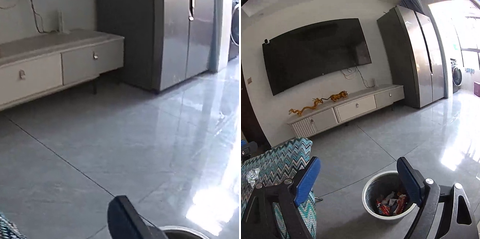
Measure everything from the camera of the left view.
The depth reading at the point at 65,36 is 1.8 m.
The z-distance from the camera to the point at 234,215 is 1.0 m.
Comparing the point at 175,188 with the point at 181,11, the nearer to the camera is the point at 175,188.
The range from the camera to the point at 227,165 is 1.3 m.
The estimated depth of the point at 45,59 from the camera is 1.5 m.
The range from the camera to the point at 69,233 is 0.9 m.
